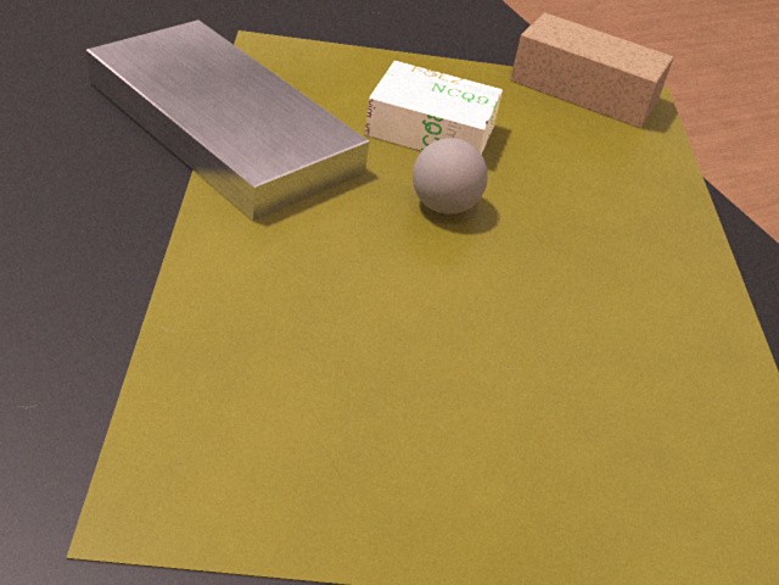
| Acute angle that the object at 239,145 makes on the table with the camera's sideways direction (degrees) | 47 |
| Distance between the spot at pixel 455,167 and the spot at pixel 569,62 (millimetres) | 180 |
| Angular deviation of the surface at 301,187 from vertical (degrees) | 0 |
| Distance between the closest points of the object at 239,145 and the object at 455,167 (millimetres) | 32 |
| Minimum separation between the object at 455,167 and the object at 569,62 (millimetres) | 145 |
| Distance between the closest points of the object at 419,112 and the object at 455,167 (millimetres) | 28 |
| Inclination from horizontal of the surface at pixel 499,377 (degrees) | 0 |
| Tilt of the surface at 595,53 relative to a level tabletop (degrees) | 1 |
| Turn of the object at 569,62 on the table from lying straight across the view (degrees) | 28 |
